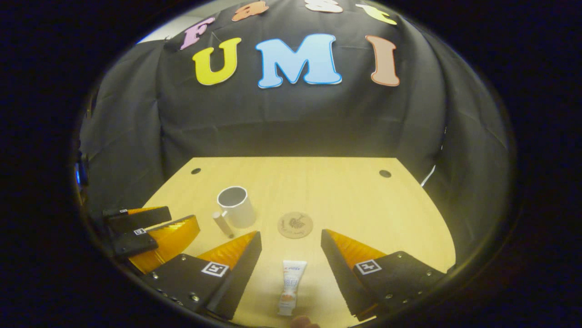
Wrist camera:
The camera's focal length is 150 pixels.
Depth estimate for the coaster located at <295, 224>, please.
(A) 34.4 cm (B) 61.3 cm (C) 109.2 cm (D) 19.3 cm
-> A
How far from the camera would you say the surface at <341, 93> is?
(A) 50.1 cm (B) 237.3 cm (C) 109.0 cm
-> A
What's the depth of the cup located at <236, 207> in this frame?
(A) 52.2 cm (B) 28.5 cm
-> B
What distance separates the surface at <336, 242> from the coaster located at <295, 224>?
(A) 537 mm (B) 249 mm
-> B
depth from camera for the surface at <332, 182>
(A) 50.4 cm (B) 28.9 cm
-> A
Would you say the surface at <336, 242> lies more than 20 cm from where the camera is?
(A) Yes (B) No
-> B
